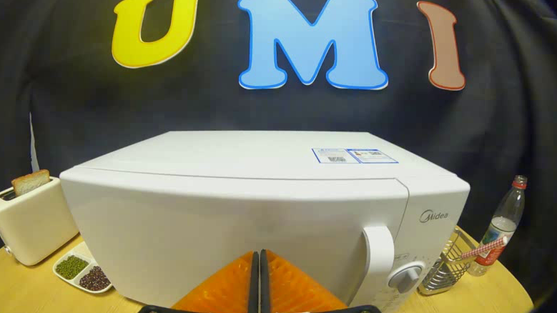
- the round knob at column 405, row 278 vs the white microwave at column 256, row 209 farther: The round knob.
- less depth (the point at column 426, row 164 vs the white two-part dish at column 83, row 271): The point at column 426, row 164.
- the point at column 367, row 15 distance from lens: 44.2 centimetres.
